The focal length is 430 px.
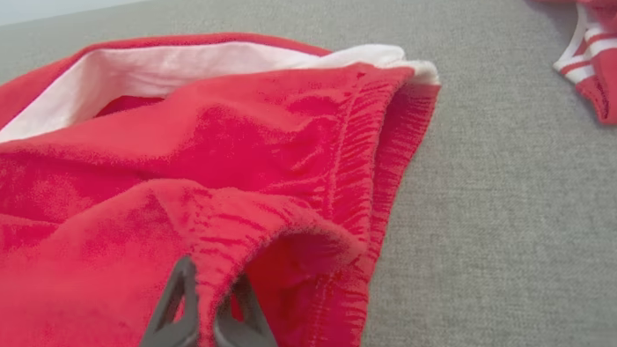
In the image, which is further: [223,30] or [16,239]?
[223,30]

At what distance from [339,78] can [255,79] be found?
0.034 meters

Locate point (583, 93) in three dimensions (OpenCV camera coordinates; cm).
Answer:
(11.2, -3.2, 20.6)

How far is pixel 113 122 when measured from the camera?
17.0 cm

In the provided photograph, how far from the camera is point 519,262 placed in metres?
0.155

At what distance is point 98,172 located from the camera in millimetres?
154

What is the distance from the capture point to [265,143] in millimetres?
165

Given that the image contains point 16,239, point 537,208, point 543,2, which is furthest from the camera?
point 543,2

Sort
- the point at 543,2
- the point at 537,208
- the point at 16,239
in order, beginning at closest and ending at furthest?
the point at 16,239, the point at 537,208, the point at 543,2

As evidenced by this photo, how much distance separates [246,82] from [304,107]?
0.096 feet

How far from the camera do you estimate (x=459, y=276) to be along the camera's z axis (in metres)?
0.152

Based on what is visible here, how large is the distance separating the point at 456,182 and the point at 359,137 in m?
0.046

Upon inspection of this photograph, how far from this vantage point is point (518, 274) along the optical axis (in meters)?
0.152

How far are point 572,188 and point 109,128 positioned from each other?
0.572 ft

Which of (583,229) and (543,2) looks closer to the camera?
(583,229)

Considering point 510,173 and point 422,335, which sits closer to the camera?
point 422,335

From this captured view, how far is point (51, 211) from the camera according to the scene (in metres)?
0.150

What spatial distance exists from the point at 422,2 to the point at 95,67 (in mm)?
194

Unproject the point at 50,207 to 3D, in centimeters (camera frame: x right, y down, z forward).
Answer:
(-9.8, 1.2, 15.1)

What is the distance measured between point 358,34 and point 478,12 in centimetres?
6.5

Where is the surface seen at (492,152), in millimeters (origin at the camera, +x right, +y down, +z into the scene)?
(71, -7, 187)

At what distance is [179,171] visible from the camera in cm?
15.5

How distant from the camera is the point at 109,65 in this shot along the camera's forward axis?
0.635ft
